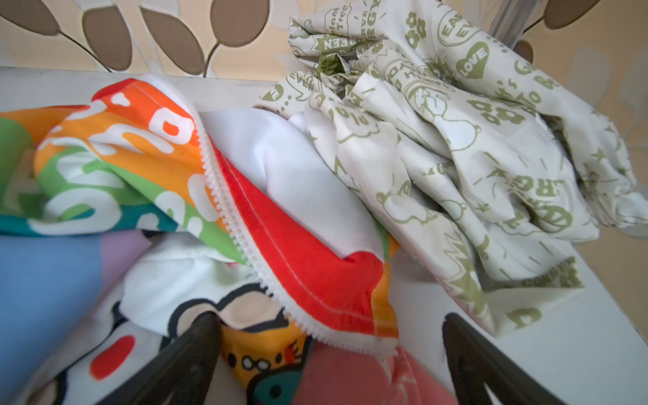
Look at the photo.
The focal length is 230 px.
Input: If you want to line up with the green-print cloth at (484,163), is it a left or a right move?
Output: Right.
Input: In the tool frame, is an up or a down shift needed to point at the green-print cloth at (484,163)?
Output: Up.
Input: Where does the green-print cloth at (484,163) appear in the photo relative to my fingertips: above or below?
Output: Above.
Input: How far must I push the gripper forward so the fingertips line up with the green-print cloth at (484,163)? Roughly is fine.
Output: Around 0.07 m.
